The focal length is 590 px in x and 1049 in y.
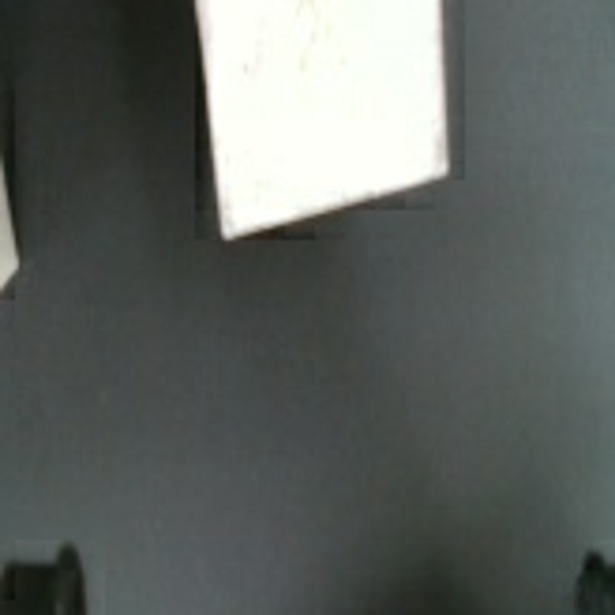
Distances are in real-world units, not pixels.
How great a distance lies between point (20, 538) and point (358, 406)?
6.6 cm

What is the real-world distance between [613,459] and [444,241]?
0.046m

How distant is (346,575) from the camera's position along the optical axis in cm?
12.2

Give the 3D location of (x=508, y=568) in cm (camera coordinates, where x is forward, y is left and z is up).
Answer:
(12.6, -4.2, -3.1)

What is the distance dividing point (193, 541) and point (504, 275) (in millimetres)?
67

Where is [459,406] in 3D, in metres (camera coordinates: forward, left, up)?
(0.119, -0.030, -0.011)

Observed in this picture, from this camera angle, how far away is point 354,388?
0.380 feet

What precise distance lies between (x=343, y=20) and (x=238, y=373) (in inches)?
1.95

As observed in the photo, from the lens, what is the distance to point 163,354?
0.111 metres

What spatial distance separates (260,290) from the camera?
0.111 metres

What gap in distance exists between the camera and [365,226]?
11.1 centimetres

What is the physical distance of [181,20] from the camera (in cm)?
10.2

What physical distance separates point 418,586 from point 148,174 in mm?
71

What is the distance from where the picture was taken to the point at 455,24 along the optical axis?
108 millimetres

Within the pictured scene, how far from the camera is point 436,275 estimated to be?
4.50 inches

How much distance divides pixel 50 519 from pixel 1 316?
0.078ft

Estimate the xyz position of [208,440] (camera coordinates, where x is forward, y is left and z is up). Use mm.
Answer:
(114, 19, -15)

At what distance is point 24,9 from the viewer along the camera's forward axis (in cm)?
9.9
